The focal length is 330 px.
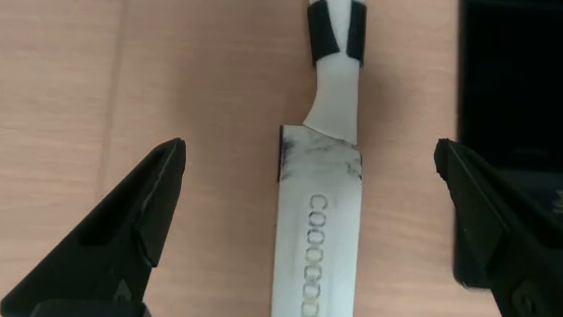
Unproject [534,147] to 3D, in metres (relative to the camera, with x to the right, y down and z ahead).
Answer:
(0.138, -0.006, 0.175)

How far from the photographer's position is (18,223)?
17.7cm

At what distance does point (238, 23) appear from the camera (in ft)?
0.605

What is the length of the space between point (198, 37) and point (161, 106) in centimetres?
4.4

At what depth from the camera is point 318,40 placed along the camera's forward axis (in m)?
0.166

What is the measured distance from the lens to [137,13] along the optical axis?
185 millimetres

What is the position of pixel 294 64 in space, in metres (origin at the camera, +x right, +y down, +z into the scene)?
(0.007, -0.052, 0.183)

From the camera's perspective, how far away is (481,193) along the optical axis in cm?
9.7

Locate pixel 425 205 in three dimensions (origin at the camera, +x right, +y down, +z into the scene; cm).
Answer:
(7.7, 2.5, 17.5)

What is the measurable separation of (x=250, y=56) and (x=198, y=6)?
0.041 metres

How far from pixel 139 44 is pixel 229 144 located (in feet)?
0.248

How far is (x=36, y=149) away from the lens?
18.0 cm

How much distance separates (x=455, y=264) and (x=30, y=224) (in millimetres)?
226

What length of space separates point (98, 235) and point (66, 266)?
10 mm

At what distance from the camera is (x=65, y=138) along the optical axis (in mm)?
180

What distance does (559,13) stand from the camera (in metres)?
0.176

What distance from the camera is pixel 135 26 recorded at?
0.605ft

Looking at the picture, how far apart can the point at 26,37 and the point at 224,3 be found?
0.111m
